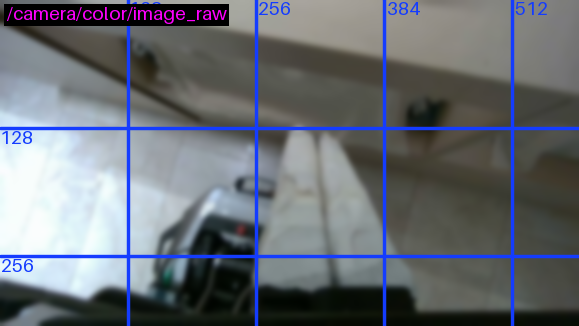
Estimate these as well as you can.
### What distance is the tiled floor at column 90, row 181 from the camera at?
53.7 inches.

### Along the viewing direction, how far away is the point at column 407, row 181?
44.4 inches.

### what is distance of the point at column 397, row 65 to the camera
11.2 inches.

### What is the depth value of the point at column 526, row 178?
27.4 inches.

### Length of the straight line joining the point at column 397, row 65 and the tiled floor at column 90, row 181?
59.5 inches.

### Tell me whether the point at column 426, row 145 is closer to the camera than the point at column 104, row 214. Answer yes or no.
Yes.

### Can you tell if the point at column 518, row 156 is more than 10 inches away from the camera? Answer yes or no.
Yes.

